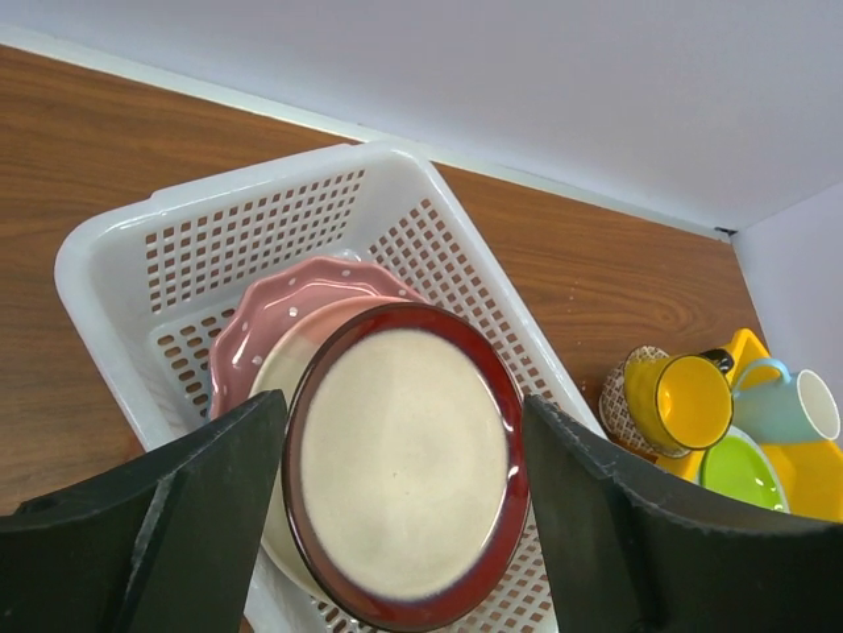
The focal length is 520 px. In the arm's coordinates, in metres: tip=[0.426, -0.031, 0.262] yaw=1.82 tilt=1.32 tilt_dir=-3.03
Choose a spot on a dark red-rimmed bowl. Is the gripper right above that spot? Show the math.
Dark red-rimmed bowl: at (435, 612)
Where the gripper would land: (237, 495)
Error right in the picture ≈ 0.114 m
Error up in the picture ≈ -0.068 m
Picture right, in the arm's axes = (cos(yaw), sin(yaw)) = (cos(1.82), sin(1.82)) = (-0.247, 0.969)
Picture up, in the arm's axes = (-sin(yaw), cos(yaw)) = (-0.969, -0.247)
Move = error right · picture right + error up · picture up = 0.114 · (-0.247, 0.969) + (-0.068) · (-0.969, -0.247) = (0.038, 0.127) m
Target = tip + move = (0.426, -0.031) + (0.038, 0.127) = (0.464, 0.096) m
Distance to move = √(0.038² + 0.127²) = 0.133 m
Lined up (within 0.02 m)? 0.133 ≥ 0.02, so no
